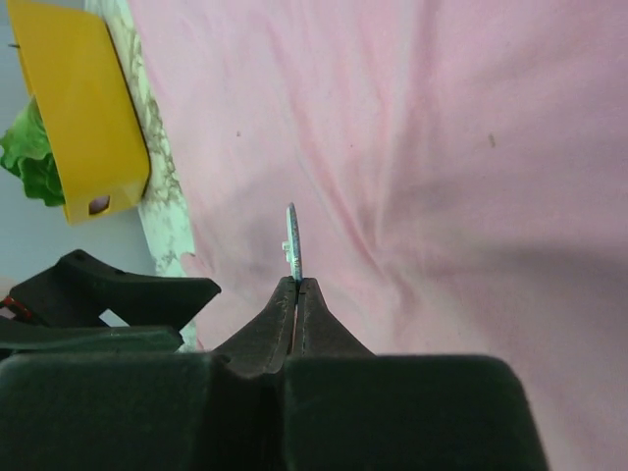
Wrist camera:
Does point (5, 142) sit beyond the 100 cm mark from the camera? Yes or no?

No

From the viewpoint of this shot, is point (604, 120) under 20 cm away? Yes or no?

Yes

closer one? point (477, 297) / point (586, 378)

Point (586, 378), by the look of it.

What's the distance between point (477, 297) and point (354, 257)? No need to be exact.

It's about 8 cm.

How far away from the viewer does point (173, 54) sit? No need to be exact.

Its depth is about 39 cm.

